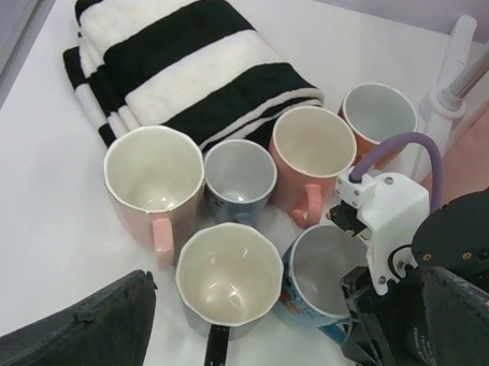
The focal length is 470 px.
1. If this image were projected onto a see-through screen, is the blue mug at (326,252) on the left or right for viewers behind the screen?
left
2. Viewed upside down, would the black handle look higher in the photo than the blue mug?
yes
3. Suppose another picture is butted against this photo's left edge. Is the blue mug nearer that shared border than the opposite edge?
no
